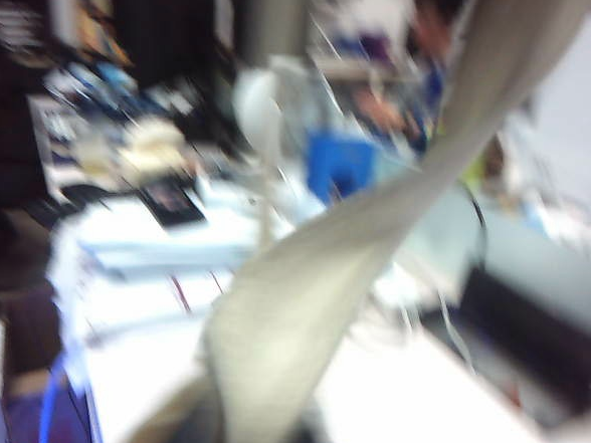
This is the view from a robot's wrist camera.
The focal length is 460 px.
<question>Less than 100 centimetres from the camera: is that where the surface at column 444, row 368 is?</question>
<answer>yes</answer>
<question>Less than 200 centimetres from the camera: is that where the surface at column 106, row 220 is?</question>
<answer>yes</answer>
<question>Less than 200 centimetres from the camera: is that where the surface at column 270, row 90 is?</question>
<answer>yes</answer>
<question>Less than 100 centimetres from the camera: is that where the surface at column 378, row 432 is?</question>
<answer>yes</answer>
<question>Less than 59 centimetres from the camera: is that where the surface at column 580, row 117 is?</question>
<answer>no</answer>
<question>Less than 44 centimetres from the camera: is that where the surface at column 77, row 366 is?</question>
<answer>no</answer>
